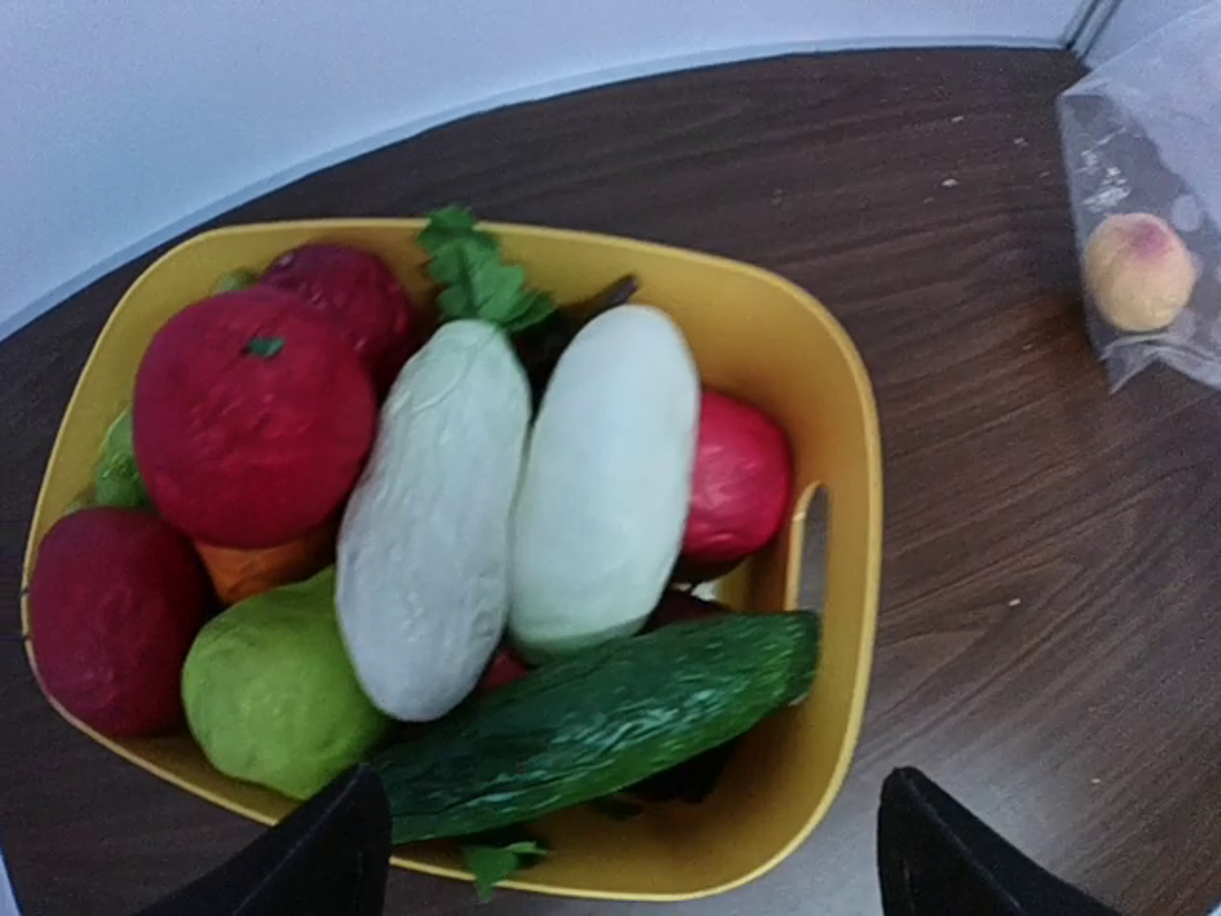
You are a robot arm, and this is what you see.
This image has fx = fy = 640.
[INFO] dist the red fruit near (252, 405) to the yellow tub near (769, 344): 18 cm
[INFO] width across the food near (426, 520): 5 cm
